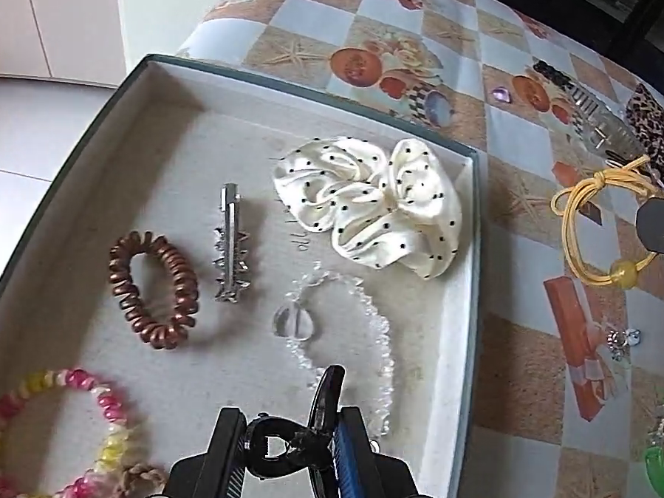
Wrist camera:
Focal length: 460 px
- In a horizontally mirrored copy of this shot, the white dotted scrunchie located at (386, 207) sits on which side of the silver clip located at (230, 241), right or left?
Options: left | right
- left
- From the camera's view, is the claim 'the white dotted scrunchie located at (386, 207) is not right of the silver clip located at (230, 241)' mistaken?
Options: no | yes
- yes
